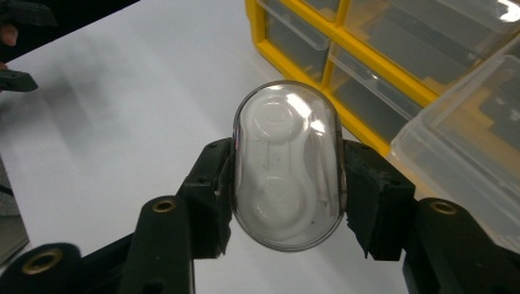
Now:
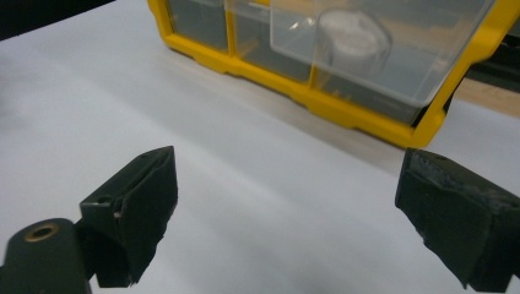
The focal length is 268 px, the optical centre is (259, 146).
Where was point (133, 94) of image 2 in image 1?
[217, 110]
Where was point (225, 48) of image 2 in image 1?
[317, 77]
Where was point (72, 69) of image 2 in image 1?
[165, 63]
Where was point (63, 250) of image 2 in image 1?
on the gripper
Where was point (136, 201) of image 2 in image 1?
on the gripper
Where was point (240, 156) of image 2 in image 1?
hidden
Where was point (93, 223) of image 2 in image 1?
on the gripper
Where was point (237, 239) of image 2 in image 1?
out of view
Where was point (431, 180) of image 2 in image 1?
on the gripper
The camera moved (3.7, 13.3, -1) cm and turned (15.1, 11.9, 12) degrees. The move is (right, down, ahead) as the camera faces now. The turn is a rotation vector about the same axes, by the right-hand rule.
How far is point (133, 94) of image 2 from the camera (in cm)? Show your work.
Same point in image 1: (217, 110)
Lens distortion: small
Without the rotation = (217, 110) rotated by (-15.1, -11.9, -12) degrees = (157, 197)
Shift in y = 197 - 94 = 103 px
Pixels from centre = 197 - 146 = 51 px
Depth = (focal length × move down - pixels from centre × move ahead) / shift = (268 × 13.3 - 51 × (-1)) / 103 = (3564.4 - (-51)) / 103 = 3615.4 / 103 = 35.1 cm
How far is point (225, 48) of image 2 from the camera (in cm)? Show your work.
Same point in image 1: (317, 77)
Lens distortion: small
Without the rotation = (317, 77) rotated by (-15.1, -11.9, -12) degrees = (252, 145)
Shift in y = 145 - 48 = 97 px
Pixels from centre = 145 - 146 = -1 px
Depth = (focal length × move down - pixels from centre × move ahead) / shift = (268 × 13.3 - (-1) × (-1)) / 97 = (3564.4 - 1) / 97 = 3563.4 / 97 = 36.7 cm
